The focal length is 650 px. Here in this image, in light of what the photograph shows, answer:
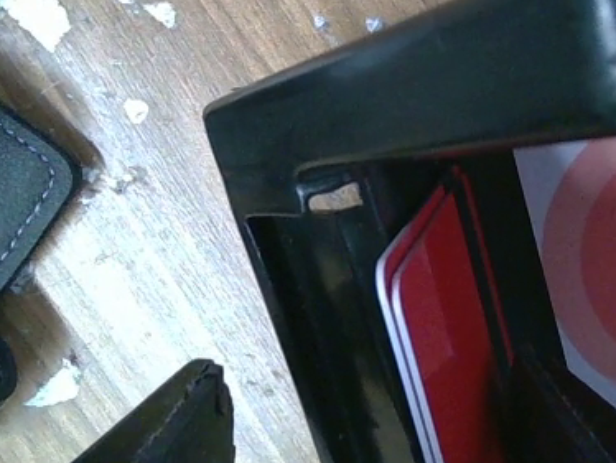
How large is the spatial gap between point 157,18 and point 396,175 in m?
0.064

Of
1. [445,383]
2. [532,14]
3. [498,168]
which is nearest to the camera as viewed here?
[532,14]

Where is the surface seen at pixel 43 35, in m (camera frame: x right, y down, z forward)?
(-0.047, -0.035, 0.117)

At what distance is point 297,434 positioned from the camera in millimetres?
128

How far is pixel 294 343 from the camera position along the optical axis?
0.274 ft

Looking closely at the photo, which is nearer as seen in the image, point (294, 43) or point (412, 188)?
point (412, 188)

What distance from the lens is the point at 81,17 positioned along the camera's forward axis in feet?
0.377

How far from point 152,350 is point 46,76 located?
0.180ft

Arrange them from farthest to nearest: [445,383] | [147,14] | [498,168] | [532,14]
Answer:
1. [147,14]
2. [498,168]
3. [445,383]
4. [532,14]

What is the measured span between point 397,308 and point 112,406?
0.089m

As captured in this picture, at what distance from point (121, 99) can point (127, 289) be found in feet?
0.118

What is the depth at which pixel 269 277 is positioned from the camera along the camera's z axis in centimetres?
8.2

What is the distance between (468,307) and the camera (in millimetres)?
78

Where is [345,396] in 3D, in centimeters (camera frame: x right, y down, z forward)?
(0.5, 2.0, 8.2)

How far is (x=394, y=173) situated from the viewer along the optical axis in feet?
0.224

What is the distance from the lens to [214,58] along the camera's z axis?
0.112 m

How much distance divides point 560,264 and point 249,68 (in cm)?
6.1

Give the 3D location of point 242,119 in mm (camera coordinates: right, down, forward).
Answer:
(-7, -12, 70)

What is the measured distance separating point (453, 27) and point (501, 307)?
58 mm

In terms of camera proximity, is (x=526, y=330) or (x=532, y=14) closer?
(x=532, y=14)

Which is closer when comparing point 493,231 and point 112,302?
point 493,231

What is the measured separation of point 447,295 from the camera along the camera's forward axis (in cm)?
7.3

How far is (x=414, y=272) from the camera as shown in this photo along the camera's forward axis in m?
0.067
